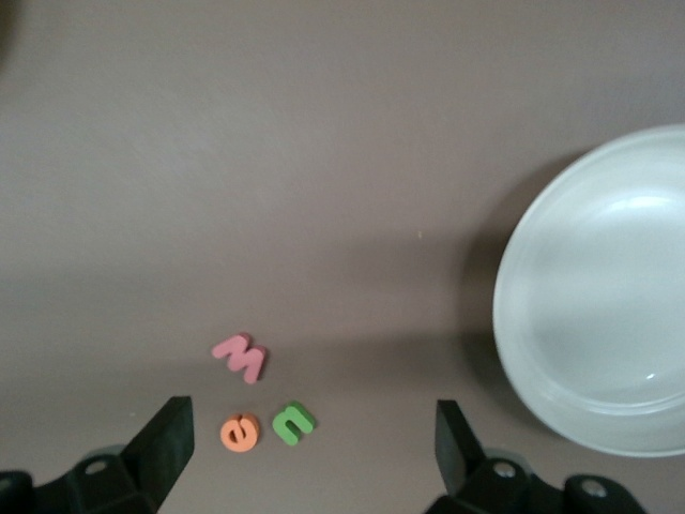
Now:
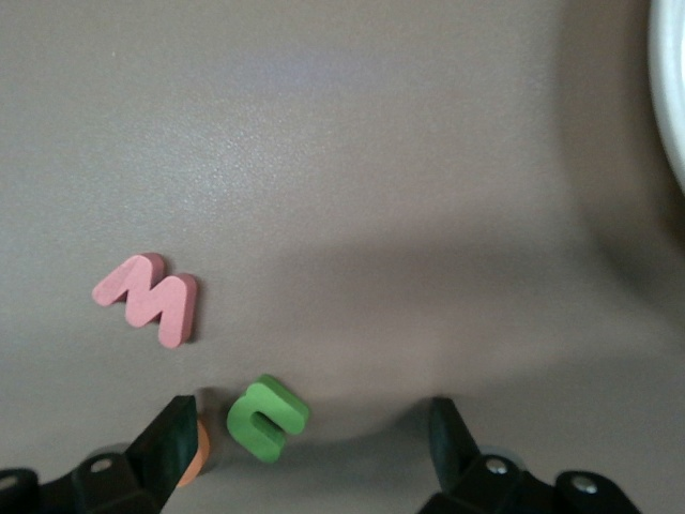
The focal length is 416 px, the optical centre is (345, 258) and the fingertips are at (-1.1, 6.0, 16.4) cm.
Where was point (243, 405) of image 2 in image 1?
[282, 416]
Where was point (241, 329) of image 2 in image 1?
[287, 377]
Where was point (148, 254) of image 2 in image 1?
[243, 334]
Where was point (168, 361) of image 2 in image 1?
[245, 389]
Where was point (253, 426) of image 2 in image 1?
[286, 427]
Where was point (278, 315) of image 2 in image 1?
[307, 373]
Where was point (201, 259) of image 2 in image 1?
[271, 340]
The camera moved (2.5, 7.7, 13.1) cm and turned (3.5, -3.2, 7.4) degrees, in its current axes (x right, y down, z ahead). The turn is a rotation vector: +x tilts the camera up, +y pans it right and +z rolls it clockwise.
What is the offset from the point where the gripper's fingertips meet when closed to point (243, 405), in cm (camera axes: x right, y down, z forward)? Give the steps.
Same point in image 1: (282, 416)
Lens distortion: small
With the camera's turn undone = (282, 416) rotated by (-3.5, 3.2, -7.4) degrees = (327, 450)
Parallax in x = 327 − 243 = 84 px
Pixels from centre = 327 − 345 = -18 px
Depth = (focal length × move right − pixels from centre × move ahead) ÷ parallax = (416 × 2.5 − (-18) × 13.1) ÷ 84 = (1040 − (-235.8)) ÷ 84 = 1275.8 ÷ 84 = 15.2 cm
Right of the camera = (x − centre x) × depth ÷ focal length = (243 − 345) × 15.2 ÷ 416 = -3.7 cm
Down from the camera = (y − centre y) × depth ÷ focal length = (405 − 258) × 15.2 ÷ 416 = 5.4 cm
From the fingertips = (right, down, depth) − fingertips = (-3.7, 5.4, 15.2) − (-1.1, 6.0, 16.4) = (-2.6, -0.6, -1.2) cm
Between the fingers? maybe
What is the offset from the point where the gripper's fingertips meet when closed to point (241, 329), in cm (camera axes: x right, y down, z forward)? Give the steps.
Same point in image 1: (287, 377)
Lens distortion: small
With the camera's turn undone = (287, 377) rotated by (-3.5, 3.2, -7.4) degrees = (327, 409)
Parallax in x = 327 − 241 = 86 px
Pixels from centre = 327 − 345 = -18 px
Depth = (focal length × move right − pixels from centre × move ahead) ÷ parallax = (416 × 2.5 − (-18) × 13.1) ÷ 86 = (1040 − (-235.8)) ÷ 86 = 1275.8 ÷ 86 = 14.8 cm
Right of the camera = (x − centre x) × depth ÷ focal length = (241 − 345) × 14.8 ÷ 416 = -3.7 cm
Down from the camera = (y − centre y) × depth ÷ focal length = (329 − 258) × 14.8 ÷ 416 = 2.5 cm
From the fingertips = (right, down, depth) − fingertips = (-3.7, 2.5, 14.8) − (-1.1, 6.0, 16.4) = (-2.6, -3.5, -1.6) cm
Between the fingers? no
